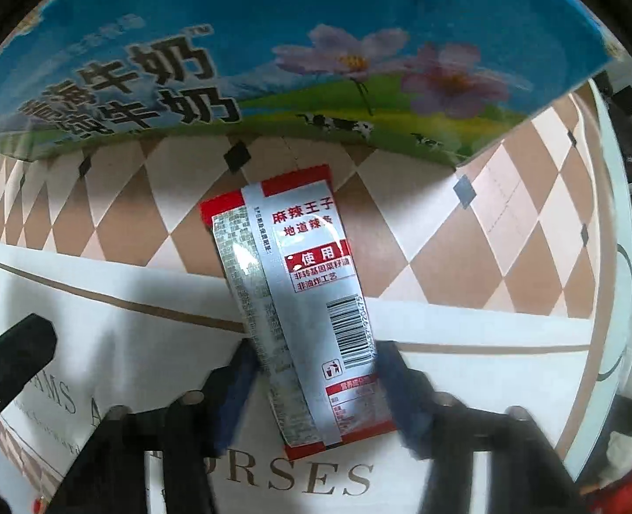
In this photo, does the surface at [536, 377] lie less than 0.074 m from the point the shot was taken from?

No

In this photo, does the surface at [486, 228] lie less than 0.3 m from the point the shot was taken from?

Yes

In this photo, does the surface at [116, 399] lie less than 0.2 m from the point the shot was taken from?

Yes

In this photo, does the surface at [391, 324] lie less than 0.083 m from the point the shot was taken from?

No

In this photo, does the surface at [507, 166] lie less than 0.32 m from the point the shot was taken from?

Yes

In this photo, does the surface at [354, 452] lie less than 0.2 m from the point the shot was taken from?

Yes

